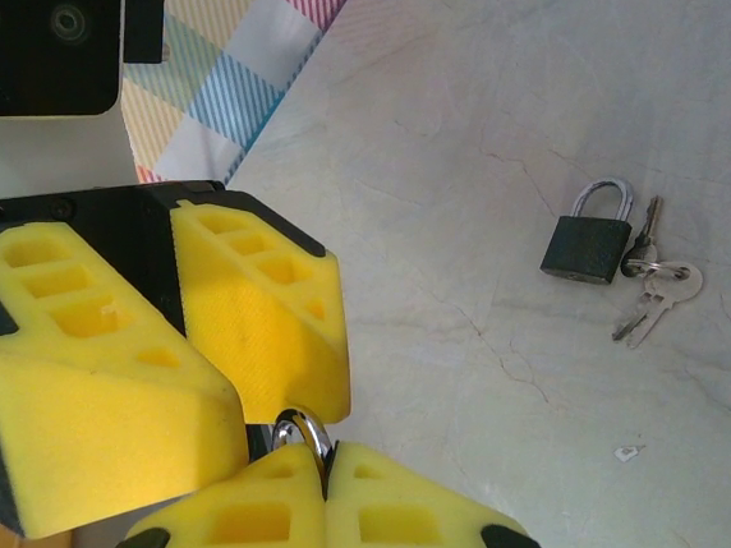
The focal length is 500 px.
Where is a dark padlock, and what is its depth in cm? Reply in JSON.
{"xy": [587, 247], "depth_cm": 22.5}
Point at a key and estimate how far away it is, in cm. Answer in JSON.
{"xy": [667, 289], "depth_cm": 20.4}
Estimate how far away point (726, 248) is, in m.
0.19
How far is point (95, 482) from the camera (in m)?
0.07
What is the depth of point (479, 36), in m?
0.35
